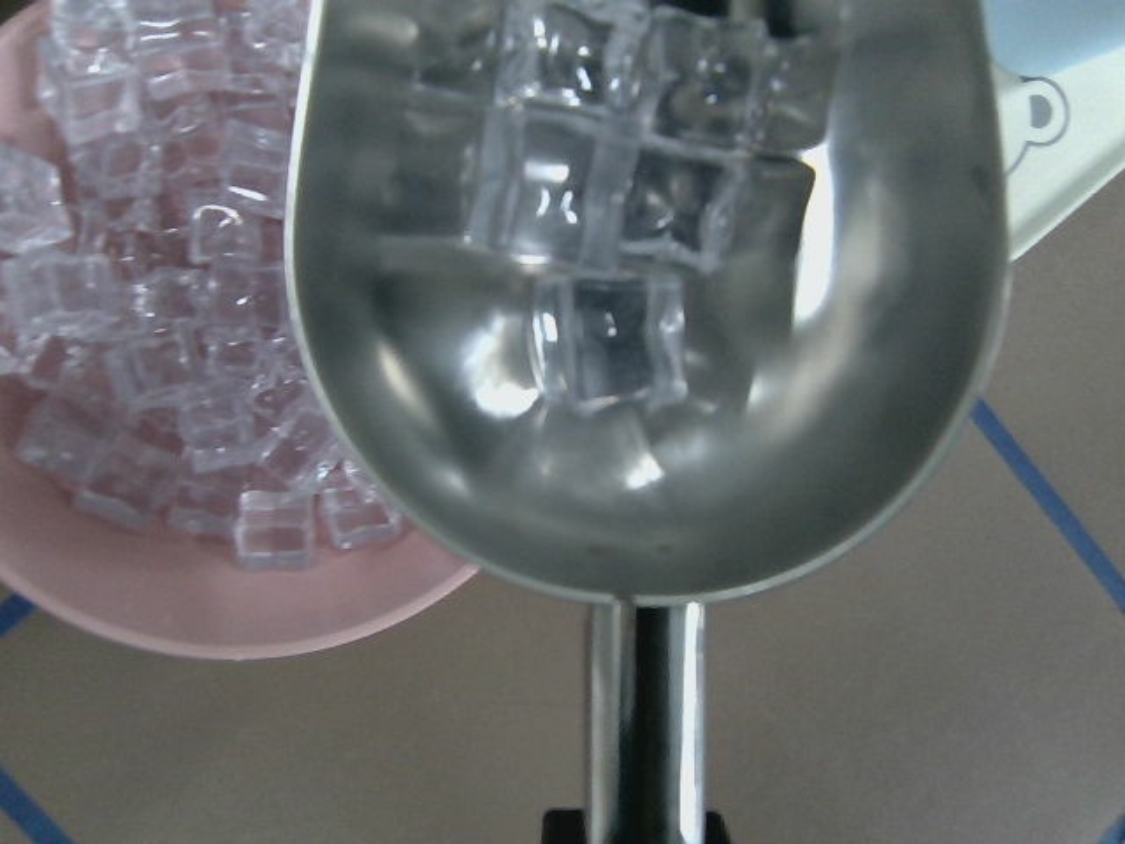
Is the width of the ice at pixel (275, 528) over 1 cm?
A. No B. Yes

B

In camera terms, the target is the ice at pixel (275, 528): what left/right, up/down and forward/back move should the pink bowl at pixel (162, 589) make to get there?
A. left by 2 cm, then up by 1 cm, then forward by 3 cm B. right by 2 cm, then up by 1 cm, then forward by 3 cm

B

